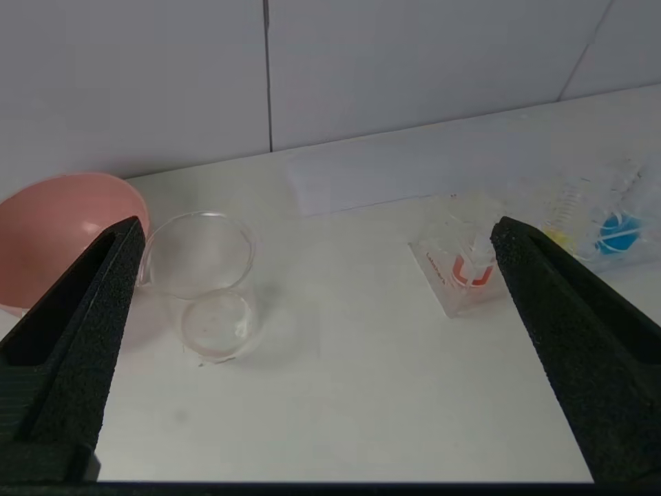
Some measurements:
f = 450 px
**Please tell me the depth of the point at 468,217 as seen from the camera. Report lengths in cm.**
39

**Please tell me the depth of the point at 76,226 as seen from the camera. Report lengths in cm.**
41

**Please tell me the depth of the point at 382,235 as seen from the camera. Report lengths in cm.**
47

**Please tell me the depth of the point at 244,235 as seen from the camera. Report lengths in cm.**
33

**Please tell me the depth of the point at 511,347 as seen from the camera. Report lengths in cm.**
40

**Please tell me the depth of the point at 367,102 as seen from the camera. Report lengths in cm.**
53

